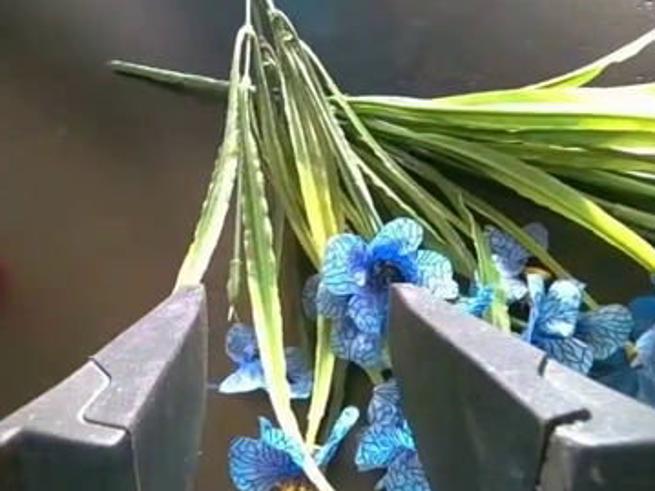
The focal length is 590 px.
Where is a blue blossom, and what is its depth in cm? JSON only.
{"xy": [601, 327], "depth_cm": 16.1}
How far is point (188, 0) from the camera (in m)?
0.286
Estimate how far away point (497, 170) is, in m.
0.188
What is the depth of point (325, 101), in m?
0.208
